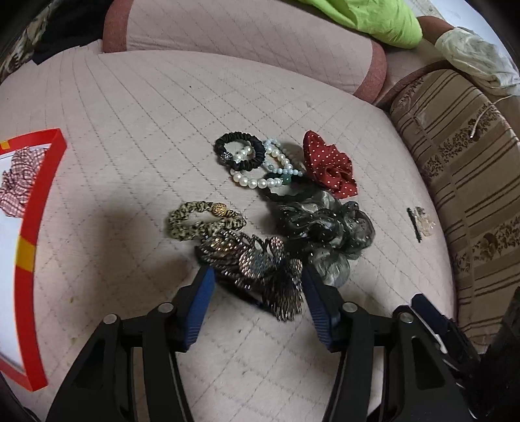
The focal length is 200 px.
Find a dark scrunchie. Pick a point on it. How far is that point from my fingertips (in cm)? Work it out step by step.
Where the fingertips would meet: pixel (258, 269), depth ~ 13.1 cm
Dark scrunchie: pixel (224, 155), depth ~ 19.4 cm
Ahead = object depth - fingertip depth = 19.4 - 13.1 = 6.3 cm
Right of the fingertips ~ -3.4 cm
Down from the fingertips ~ -9.7 cm
Total distance = sqrt(ahead**2 + right**2 + down**2) = sqrt(6.3**2 + (-3.4)**2 + (-9.7)**2) = 12.1 cm
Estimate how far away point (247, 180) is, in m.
0.19
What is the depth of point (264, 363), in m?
0.14
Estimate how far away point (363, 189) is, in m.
0.26
